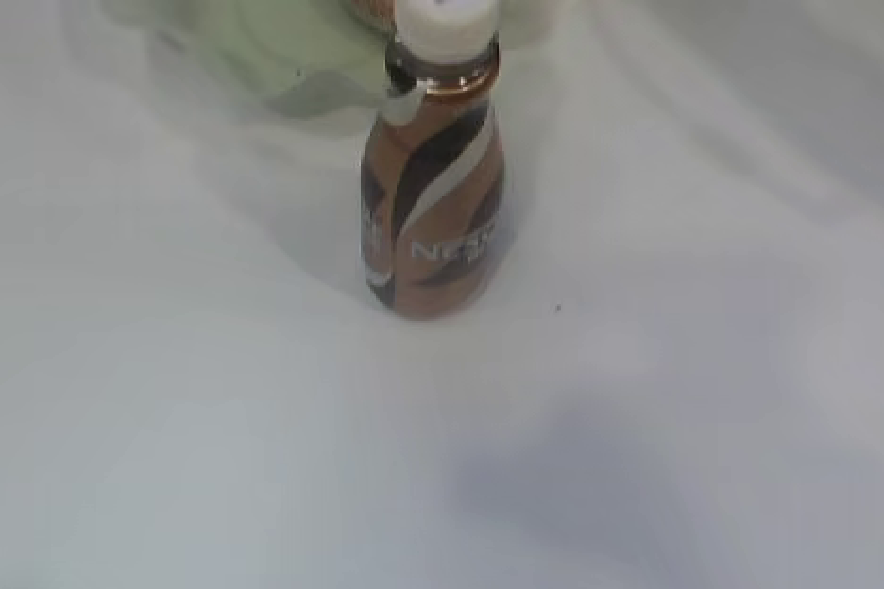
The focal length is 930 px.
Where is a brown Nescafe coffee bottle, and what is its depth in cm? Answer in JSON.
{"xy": [431, 159], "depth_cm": 32.4}
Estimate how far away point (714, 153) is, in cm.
45.8
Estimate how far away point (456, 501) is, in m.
0.39
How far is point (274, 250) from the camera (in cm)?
43.5
